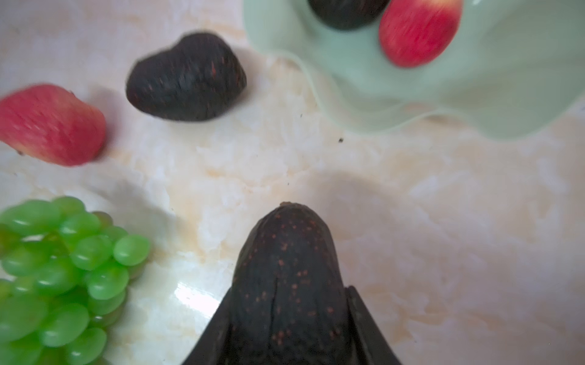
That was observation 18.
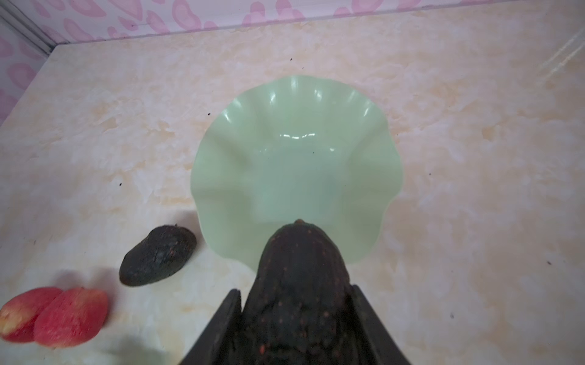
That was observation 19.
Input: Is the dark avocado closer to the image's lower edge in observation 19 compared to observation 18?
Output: Yes
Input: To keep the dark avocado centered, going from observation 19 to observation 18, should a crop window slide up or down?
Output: Up
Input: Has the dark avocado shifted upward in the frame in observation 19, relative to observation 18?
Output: No
